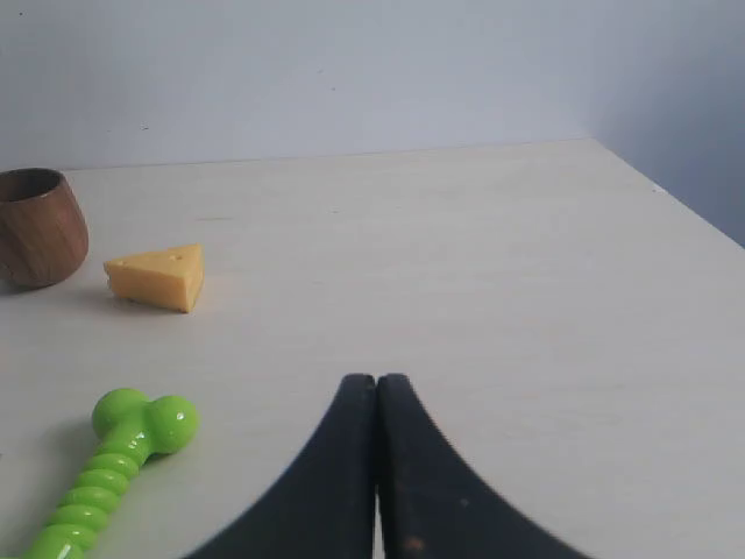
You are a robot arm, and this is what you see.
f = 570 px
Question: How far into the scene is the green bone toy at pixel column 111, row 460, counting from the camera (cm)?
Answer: 28.8

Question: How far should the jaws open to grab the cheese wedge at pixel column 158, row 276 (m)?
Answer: 0.042

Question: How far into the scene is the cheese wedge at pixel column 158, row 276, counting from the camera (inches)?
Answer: 16.4

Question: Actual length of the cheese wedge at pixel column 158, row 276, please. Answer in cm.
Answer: 7.0

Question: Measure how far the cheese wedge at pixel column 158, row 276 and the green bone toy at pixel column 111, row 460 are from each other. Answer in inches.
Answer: 6.2

